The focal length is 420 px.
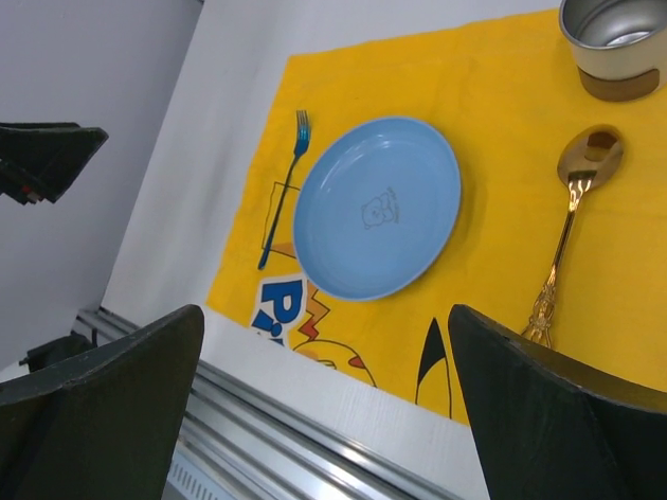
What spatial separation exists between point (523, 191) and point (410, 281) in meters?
0.125

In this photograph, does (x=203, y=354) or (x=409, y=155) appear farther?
(x=203, y=354)

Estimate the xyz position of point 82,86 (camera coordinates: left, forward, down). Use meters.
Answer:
(0.469, 0.771, -0.305)

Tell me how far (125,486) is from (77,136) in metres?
0.393

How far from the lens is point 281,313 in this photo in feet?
1.615

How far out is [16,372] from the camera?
0.497 meters

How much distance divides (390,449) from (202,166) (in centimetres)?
52.0

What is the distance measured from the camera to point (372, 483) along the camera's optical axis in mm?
371

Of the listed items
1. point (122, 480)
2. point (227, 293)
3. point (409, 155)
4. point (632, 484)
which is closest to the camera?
point (632, 484)

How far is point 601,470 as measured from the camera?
0.216ft

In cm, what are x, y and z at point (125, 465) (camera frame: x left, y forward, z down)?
(4.7, 9.3, 4.9)

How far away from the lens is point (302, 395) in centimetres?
44.4

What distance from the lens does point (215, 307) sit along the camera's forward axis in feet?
1.859

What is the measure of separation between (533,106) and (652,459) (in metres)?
0.381

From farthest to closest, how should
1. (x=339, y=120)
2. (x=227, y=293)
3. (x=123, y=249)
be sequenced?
(x=123, y=249), (x=227, y=293), (x=339, y=120)

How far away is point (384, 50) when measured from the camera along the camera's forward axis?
506 millimetres

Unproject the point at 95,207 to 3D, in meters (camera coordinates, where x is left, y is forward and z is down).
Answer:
(0.470, 0.816, -0.085)

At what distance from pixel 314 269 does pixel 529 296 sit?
21.6cm

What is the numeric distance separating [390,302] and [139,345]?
1.063 ft

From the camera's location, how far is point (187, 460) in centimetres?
51.7

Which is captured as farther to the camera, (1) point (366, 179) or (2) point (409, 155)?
(1) point (366, 179)

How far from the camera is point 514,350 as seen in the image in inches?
3.90

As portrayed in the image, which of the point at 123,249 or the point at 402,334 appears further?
the point at 123,249
